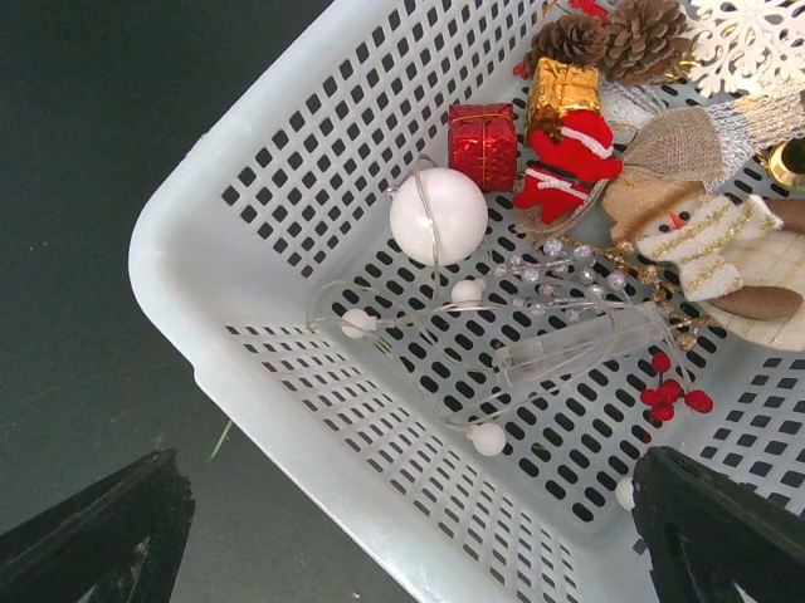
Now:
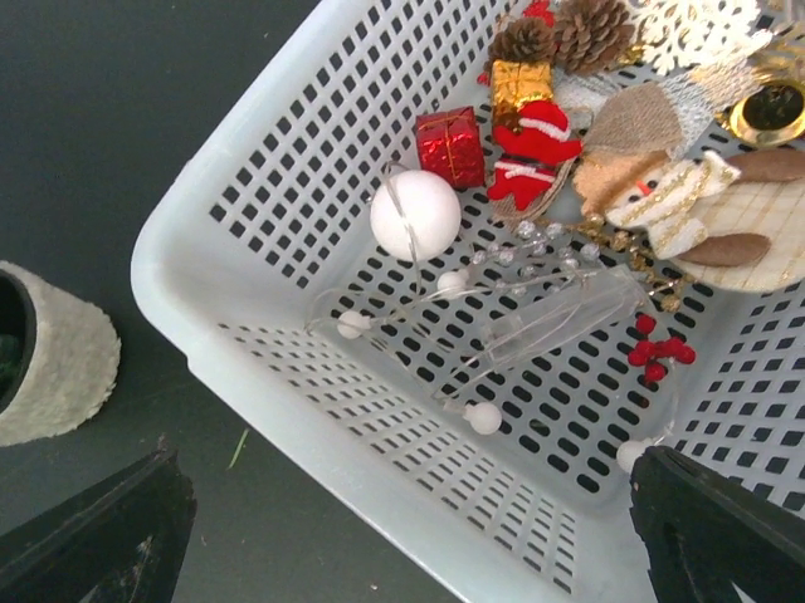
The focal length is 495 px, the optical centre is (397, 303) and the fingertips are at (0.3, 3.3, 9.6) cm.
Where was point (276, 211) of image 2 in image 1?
[291, 196]
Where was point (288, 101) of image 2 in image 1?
[322, 76]
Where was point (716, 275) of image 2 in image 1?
[743, 326]
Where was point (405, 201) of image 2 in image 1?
[434, 202]
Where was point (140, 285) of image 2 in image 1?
[139, 275]
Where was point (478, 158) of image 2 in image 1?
[512, 163]
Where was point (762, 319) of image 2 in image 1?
[778, 374]
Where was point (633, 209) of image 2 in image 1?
[664, 241]
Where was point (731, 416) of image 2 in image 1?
[740, 472]
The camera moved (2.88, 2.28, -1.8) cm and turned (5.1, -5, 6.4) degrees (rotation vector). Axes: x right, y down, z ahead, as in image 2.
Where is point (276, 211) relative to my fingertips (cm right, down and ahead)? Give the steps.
Match in image 1: (291, 196)
Lens distortion: small
Corrected for the turn = (291, 196) rotated by (-5.1, 5, -6.4) degrees = (328, 252)
Shift in x = 328 - 276 = 52 px
Pixels from centre = 328 - 397 = -69 px
Depth = (focal length * move right - pixels from centre * move ahead) / shift = (495 * 2.88 - (-69) * (-1.8)) / 52 = (1425.6 - 124.2) / 52 = 1301.4 / 52 = 25.0 cm
Right of the camera = (x - centre x) * depth / focal length = (276 - 397) * 25.0 / 495 = -6.1 cm
Down from the camera = (y - centre y) * depth / focal length = (211 - 303) * 25.0 / 495 = -4.6 cm
Offset = (right, down, depth) - fingertips = (-6.1, -4.6, 25.0) - (0.3, 3.3, 9.6) = (-6.4, -7.9, 15.4) cm
Is that point where the fingertips would close? no
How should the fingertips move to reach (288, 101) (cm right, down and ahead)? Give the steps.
Match in image 1: (322, 76)
Lens distortion: small
Corrected for the turn = (322, 76) rotated by (-5.1, 5, -6.4) degrees = (346, 136)
Shift in x = 346 - 288 = 58 px
Pixels from centre = 346 - 397 = -51 px
Depth = (focal length * move right - pixels from centre * move ahead) / shift = (495 * 2.88 - (-51) * (-1.8)) / 58 = (1425.6 - 91.8) / 58 = 1333.8 / 58 = 23.0 cm
Right of the camera = (x - centre x) * depth / focal length = (288 - 397) * 23.0 / 495 = -5.1 cm
Down from the camera = (y - centre y) * depth / focal length = (101 - 303) * 23.0 / 495 = -9.4 cm
Offset = (right, down, depth) - fingertips = (-5.1, -9.4, 23.0) - (0.3, 3.3, 9.6) = (-5.4, -12.7, 13.4) cm
Is that point where the fingertips would close? no
